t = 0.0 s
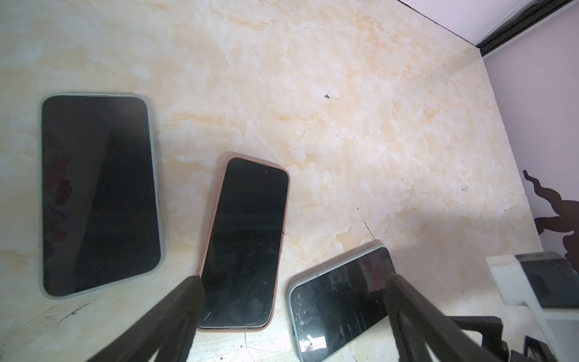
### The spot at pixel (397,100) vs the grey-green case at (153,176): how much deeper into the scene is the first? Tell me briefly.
19.3 cm, approximately.

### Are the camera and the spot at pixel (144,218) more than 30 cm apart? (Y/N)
N

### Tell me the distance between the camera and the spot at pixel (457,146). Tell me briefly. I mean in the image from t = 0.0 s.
Close to 42.1 cm.

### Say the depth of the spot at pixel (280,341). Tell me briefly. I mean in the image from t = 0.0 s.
Roughly 20.0 cm from the viewpoint.

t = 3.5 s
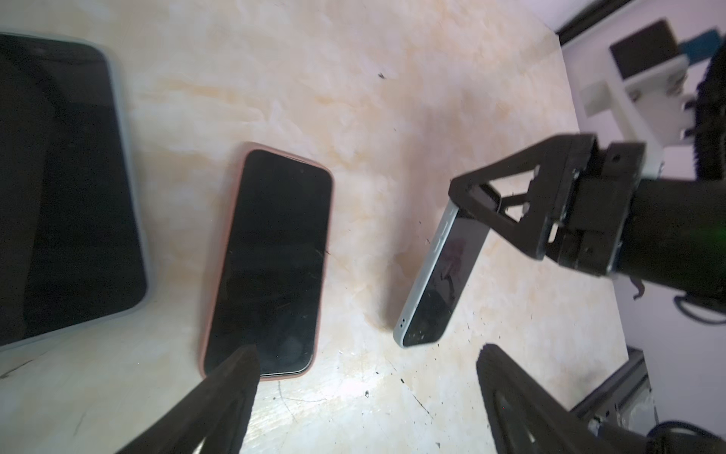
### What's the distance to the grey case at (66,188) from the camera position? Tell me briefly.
13.5 cm, roughly.

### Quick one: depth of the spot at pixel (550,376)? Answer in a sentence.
The spot at pixel (550,376) sits about 35.6 cm away.

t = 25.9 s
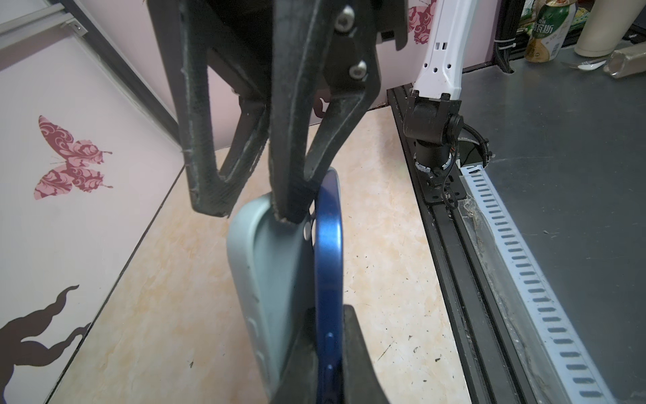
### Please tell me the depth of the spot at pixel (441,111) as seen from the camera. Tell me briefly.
Roughly 34.8 cm.

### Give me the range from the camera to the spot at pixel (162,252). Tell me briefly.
About 55.6 cm.

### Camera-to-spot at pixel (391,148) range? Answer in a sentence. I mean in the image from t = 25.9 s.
That's 54.0 cm.

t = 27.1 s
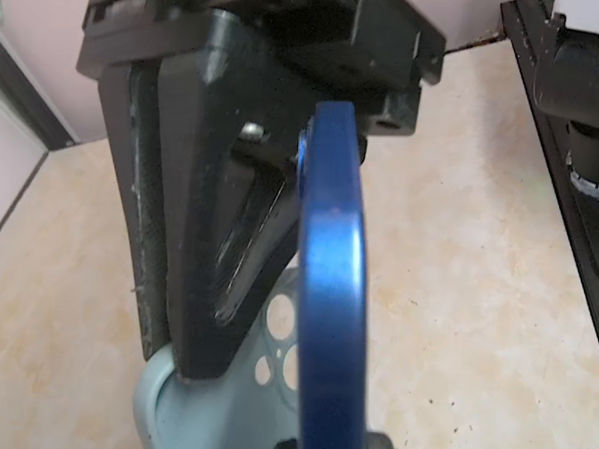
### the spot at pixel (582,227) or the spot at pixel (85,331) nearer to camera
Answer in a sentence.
I'd say the spot at pixel (582,227).

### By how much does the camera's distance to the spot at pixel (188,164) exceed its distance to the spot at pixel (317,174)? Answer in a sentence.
I'd say 6.1 cm.

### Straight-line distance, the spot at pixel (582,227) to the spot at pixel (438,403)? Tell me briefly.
Around 18.2 cm.

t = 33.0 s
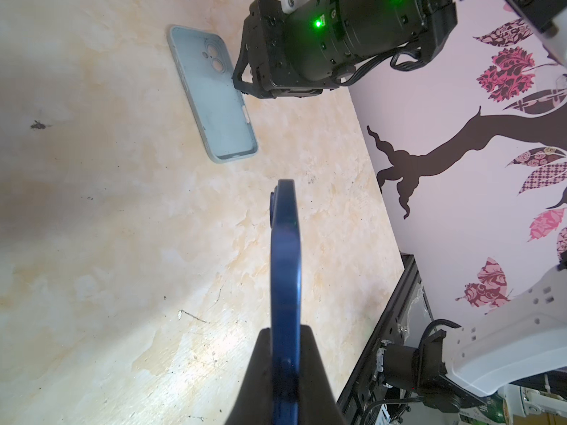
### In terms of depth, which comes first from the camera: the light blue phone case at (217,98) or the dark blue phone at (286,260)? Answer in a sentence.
It looks like the dark blue phone is nearer.

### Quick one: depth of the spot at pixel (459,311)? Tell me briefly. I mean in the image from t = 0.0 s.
Around 30.9 cm.

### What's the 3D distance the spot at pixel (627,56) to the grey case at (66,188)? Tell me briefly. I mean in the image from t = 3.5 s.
roughly 32.9 cm

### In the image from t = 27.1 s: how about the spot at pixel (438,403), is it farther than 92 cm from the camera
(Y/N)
N

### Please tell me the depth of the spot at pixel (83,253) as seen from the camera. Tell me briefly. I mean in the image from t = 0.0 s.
Estimated at 15.1 cm.

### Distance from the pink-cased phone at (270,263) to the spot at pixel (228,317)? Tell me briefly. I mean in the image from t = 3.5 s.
Looks like 4.0 cm.

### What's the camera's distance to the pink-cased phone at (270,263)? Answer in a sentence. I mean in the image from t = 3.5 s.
Its depth is about 18.1 cm.

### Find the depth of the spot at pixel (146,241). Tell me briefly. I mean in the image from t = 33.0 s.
Around 21.9 cm.

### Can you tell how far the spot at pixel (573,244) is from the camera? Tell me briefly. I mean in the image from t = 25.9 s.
Close to 31.7 cm.

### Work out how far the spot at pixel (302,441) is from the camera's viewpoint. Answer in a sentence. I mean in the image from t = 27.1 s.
It's 6.7 cm away.

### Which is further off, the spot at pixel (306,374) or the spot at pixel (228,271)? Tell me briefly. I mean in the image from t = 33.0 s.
Looks like the spot at pixel (228,271).

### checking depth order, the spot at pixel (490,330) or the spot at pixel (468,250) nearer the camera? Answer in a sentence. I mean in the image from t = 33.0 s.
It looks like the spot at pixel (490,330) is nearer.

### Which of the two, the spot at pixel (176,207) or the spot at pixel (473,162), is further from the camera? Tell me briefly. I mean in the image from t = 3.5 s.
the spot at pixel (473,162)

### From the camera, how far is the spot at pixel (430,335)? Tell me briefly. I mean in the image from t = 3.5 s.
Roughly 22.8 cm.

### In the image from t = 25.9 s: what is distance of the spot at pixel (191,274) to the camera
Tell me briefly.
Roughly 48.9 cm.

